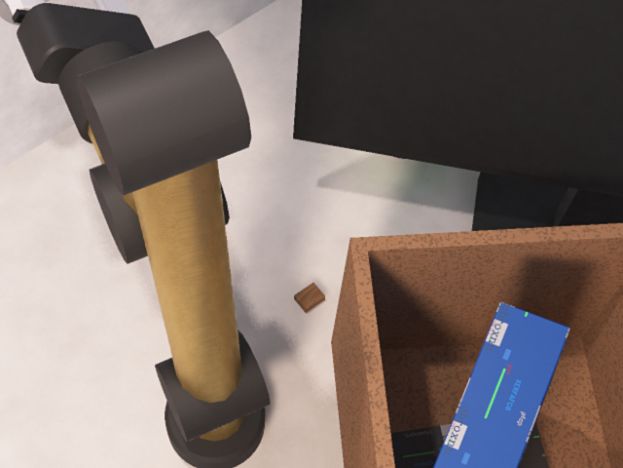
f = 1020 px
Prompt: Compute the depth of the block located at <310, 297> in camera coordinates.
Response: Around 1016 mm

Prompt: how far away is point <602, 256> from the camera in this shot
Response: Around 856 mm

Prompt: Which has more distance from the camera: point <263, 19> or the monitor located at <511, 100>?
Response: Point <263, 19>

